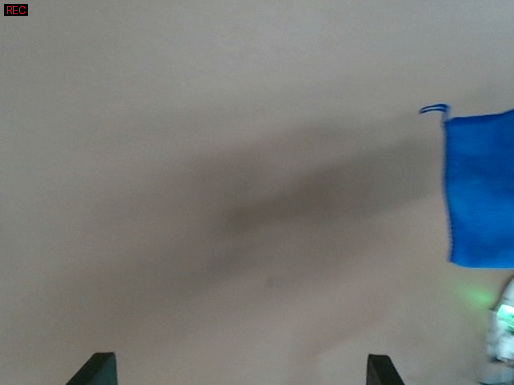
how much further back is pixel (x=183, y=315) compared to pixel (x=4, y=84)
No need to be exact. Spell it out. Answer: six inches
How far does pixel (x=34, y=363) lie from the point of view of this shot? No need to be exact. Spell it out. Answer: twenty inches
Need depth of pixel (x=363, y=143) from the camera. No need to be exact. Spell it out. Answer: twenty-eight inches
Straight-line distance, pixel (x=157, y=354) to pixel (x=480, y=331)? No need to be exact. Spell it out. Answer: thirty-one inches
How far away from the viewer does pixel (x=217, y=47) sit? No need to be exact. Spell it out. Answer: twenty-two inches
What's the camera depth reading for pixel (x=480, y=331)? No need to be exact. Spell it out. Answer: thirty-eight inches
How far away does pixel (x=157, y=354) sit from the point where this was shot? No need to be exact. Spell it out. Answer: twenty-three inches
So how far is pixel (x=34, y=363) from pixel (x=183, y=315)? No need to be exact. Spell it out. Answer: seven inches
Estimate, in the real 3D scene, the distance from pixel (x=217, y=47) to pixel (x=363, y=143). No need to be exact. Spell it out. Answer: eleven inches
